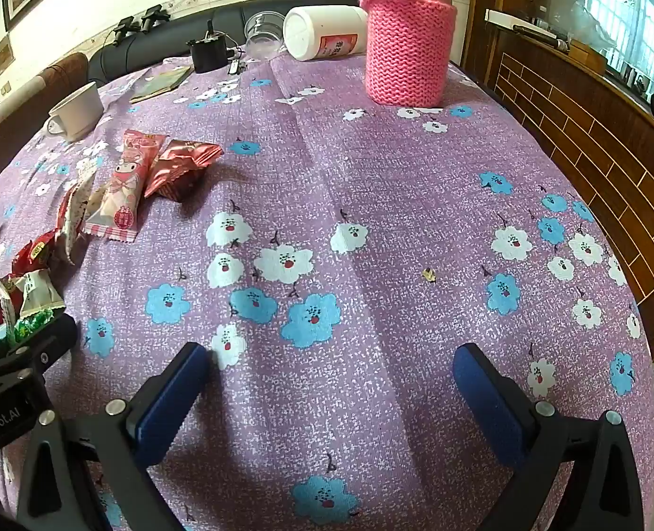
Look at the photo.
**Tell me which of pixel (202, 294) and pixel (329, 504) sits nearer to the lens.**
Pixel (329, 504).

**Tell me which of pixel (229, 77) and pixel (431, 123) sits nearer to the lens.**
Pixel (431, 123).

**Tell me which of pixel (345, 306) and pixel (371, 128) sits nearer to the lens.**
Pixel (345, 306).

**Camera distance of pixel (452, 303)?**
11.8 centimeters.

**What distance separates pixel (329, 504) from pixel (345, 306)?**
8.0 centimeters.

